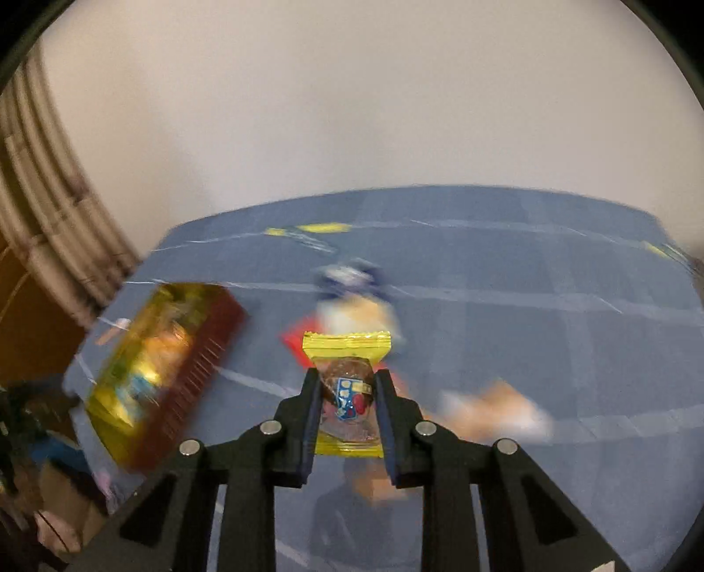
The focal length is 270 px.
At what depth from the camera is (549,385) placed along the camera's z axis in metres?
0.160

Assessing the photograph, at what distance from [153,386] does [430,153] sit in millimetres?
518

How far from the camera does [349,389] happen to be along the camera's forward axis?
0.106 meters

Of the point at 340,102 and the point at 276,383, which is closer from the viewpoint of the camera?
the point at 276,383

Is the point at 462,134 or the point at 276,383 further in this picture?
the point at 462,134

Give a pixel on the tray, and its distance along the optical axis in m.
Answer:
(145,370), 0.295 m

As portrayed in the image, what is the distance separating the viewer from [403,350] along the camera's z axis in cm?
22.4

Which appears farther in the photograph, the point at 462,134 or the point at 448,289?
the point at 462,134

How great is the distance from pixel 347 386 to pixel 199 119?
1.985ft

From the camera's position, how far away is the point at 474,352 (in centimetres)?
20.2

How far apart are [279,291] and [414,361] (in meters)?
0.186

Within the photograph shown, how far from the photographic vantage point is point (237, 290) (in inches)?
13.86

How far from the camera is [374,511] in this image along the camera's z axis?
14.2 cm

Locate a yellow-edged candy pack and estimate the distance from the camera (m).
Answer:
[346, 352], 0.118 m

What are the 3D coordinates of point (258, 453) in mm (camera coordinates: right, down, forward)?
(-25, 43, 66)

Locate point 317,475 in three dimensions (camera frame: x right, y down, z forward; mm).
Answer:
(-21, 126, 169)

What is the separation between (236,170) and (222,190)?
0.256ft

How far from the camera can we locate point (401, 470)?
6.6 centimetres

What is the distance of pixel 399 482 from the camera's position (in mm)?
66
